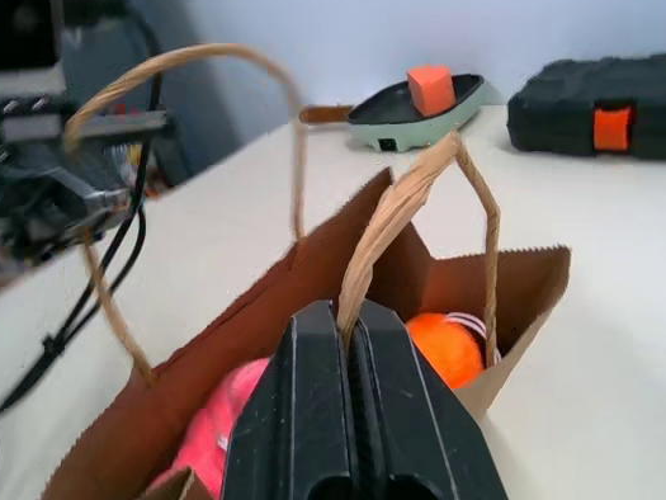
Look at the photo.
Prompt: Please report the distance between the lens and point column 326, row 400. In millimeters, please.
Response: Around 64mm

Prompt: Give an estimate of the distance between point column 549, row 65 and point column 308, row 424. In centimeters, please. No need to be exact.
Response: Around 66cm

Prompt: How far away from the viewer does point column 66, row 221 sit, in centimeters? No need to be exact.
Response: Around 15cm

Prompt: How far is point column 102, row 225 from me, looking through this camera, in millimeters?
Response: Around 143mm

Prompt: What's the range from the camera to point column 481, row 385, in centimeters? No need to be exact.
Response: Around 20cm

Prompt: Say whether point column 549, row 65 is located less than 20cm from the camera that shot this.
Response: No

